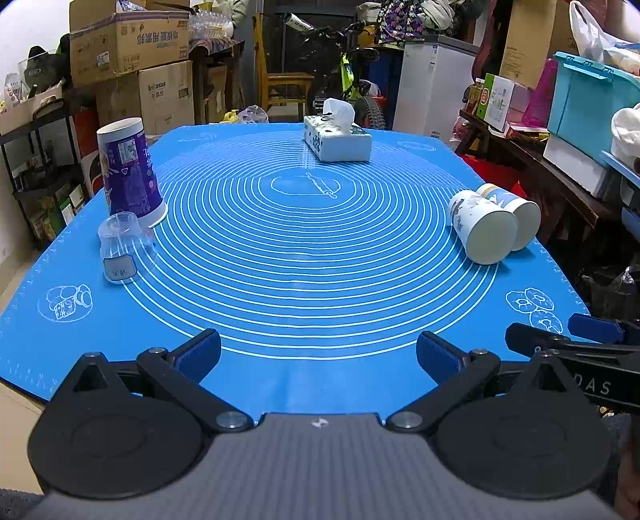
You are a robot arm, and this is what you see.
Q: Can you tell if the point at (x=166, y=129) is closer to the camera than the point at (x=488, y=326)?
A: no
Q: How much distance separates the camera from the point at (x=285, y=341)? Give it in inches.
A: Its depth is about 8.2 inches.
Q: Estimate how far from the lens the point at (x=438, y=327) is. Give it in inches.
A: Depth: 8.9 inches.
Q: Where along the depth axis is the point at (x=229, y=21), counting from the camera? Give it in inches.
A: Looks like 49.1 inches.
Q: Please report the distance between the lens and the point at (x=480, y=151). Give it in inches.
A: Looks like 46.5 inches.
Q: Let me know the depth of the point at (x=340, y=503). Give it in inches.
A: It's roughly 1.5 inches from the lens.
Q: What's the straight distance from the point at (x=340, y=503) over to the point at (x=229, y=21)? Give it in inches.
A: Around 76.4 inches.
